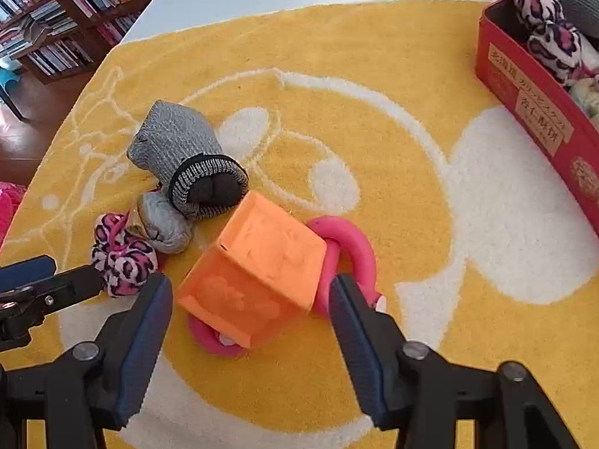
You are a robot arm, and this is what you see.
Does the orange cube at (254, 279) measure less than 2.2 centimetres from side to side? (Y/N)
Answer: N
